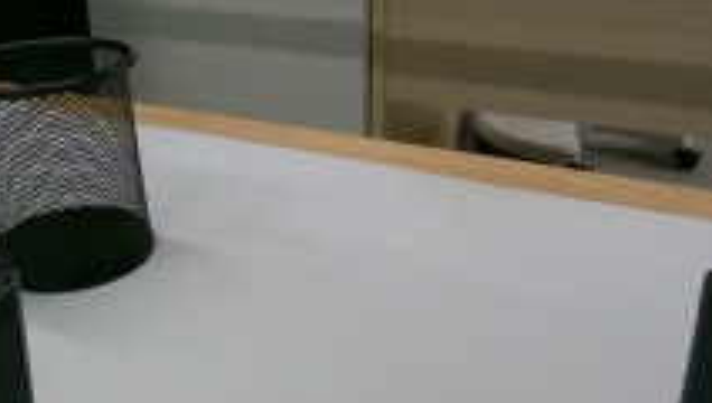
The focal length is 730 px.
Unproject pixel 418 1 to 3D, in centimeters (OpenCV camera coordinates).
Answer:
(12.0, -39.7, 150.9)

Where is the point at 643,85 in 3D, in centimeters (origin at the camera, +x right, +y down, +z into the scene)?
(51.9, -20.8, 139.9)

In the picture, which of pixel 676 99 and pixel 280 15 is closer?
pixel 676 99

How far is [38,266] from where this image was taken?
321 millimetres

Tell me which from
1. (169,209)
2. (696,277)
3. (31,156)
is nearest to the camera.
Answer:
(31,156)

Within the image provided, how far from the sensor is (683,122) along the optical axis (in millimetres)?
1396

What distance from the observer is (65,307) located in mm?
315

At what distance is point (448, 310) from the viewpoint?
12.43 inches

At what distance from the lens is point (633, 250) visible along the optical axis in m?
0.366

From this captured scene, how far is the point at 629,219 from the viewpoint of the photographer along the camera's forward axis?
397mm

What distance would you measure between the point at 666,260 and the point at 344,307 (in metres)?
0.157

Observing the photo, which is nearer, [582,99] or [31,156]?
[31,156]

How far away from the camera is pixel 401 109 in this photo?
5.591 ft

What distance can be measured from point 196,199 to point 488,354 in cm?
20.9

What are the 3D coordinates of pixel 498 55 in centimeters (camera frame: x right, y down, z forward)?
(27.5, -28.4, 148.7)

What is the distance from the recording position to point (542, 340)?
0.975ft

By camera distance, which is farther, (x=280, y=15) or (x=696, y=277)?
(x=280, y=15)

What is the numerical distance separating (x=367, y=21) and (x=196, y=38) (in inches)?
17.12

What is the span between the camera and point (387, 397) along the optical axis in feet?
0.860

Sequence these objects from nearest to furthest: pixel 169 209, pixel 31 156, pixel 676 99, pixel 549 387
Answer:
pixel 549 387 → pixel 31 156 → pixel 169 209 → pixel 676 99

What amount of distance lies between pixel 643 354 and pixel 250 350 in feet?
0.502

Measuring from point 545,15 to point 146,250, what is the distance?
3.987 ft

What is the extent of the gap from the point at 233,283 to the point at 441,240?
11.0 cm
